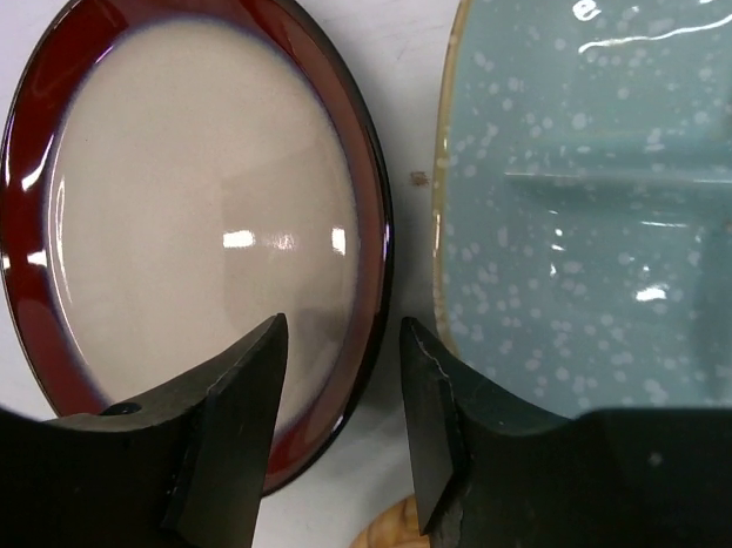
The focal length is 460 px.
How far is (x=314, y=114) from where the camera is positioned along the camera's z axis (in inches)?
5.92

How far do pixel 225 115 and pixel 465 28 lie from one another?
9.5 centimetres

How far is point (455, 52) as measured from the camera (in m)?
0.11

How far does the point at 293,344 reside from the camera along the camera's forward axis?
166mm

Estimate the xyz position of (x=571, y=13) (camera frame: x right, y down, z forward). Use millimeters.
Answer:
(48, -62, 108)

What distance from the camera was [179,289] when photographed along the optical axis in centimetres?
19.1

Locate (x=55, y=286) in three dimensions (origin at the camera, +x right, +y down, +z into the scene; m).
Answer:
(-0.154, 0.006, 0.225)

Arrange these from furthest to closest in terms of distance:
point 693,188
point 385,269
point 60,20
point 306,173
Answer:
point 60,20 > point 306,173 > point 385,269 > point 693,188

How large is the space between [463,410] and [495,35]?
0.09m

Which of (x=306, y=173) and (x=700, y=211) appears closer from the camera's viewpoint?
(x=700, y=211)

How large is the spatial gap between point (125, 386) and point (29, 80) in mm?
141

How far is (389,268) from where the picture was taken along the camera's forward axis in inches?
5.34

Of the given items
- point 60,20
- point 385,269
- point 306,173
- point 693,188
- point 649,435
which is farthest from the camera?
point 60,20

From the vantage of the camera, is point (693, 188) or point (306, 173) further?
point (306, 173)

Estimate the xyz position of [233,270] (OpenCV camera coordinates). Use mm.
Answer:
(-51, -1, 176)

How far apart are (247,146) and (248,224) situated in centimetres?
2.8

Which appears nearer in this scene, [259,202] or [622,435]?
[622,435]

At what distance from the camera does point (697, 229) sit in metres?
0.11

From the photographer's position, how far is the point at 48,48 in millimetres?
189

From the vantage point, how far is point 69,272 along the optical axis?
0.725 ft

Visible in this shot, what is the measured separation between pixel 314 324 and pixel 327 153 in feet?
0.19

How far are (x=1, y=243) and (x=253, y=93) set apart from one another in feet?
0.50

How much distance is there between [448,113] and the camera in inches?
4.57
